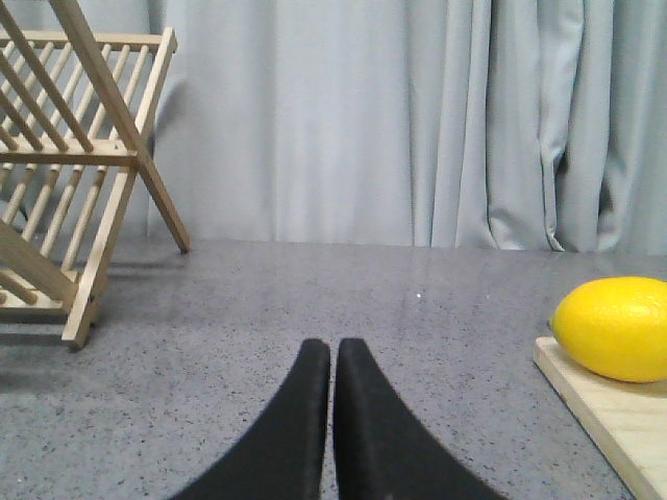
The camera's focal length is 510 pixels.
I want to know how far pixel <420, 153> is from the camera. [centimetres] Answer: 69.9 centimetres
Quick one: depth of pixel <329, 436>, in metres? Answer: 0.216 metres
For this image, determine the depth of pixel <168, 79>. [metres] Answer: 0.662 metres
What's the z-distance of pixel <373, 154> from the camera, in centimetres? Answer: 69.4 centimetres
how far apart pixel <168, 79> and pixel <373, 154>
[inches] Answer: 11.1 inches
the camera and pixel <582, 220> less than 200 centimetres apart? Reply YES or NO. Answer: YES
